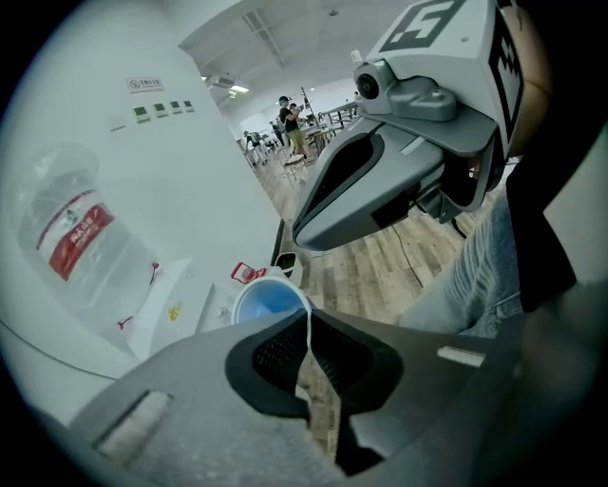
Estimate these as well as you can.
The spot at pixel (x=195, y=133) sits 65.0 cm from the camera.
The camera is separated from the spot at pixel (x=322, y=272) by 116.2 cm.
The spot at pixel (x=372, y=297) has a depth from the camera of 87.5 cm.
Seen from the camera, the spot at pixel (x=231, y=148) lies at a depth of 101.7 cm.
